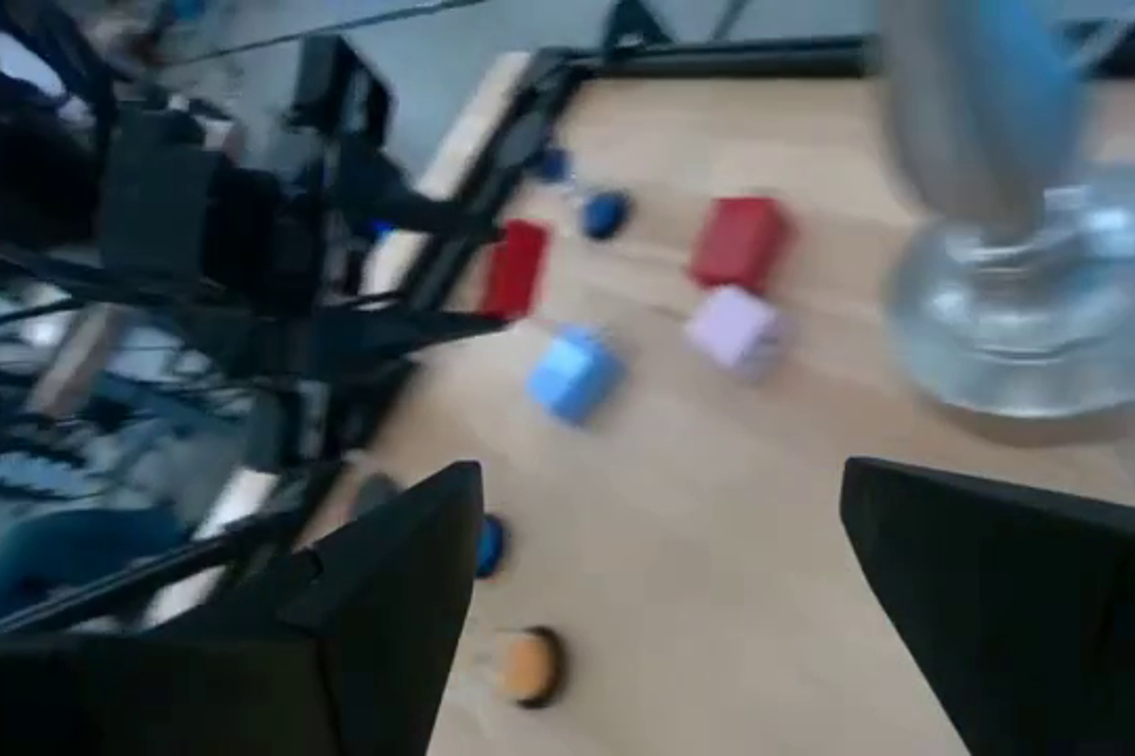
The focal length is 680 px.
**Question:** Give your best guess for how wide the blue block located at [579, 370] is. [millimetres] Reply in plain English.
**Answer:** 57 millimetres wide.

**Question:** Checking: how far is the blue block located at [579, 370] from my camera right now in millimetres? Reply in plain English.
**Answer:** Close to 448 millimetres.

